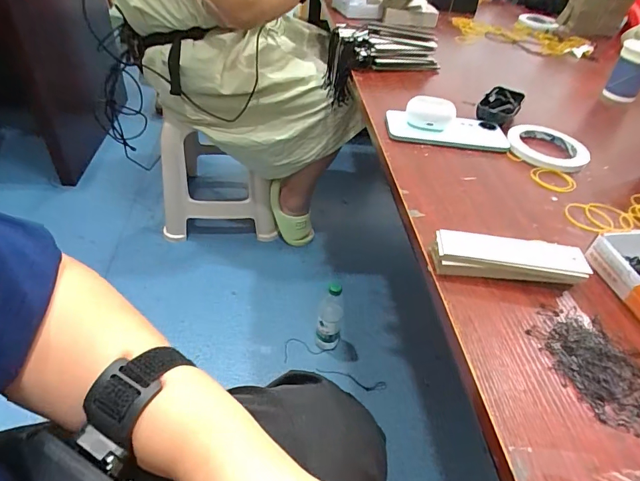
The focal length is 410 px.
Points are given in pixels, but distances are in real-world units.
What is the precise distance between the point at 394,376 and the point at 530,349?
2.768ft

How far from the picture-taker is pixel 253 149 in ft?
3.576

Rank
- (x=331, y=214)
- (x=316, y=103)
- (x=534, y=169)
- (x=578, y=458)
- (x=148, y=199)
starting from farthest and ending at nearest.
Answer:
1. (x=331, y=214)
2. (x=148, y=199)
3. (x=316, y=103)
4. (x=534, y=169)
5. (x=578, y=458)

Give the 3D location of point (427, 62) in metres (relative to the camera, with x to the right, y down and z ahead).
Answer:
(0.195, -0.324, 0.739)

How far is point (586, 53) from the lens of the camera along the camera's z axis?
0.944 m

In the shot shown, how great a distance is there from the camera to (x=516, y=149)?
546 millimetres

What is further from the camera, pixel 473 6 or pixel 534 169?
pixel 473 6

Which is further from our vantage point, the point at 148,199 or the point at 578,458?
the point at 148,199

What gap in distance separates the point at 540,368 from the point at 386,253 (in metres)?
1.458

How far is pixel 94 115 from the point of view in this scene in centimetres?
150.7

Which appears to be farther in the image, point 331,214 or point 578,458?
point 331,214

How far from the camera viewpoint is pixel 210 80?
976 millimetres

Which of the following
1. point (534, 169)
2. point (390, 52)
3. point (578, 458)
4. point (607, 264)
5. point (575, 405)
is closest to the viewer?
point (578, 458)

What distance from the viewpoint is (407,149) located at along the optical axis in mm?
528

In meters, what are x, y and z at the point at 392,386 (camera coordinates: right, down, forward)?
(0.193, 0.388, 1.076)

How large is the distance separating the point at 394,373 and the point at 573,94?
0.836 meters

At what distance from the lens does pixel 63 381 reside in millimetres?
244

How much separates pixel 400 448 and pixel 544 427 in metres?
0.806

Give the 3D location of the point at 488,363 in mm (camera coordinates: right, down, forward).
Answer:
(121, 88, 292)

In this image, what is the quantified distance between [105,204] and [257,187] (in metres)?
0.663

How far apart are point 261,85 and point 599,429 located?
948 mm

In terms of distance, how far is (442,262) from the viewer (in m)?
0.347

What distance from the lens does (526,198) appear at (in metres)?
0.463
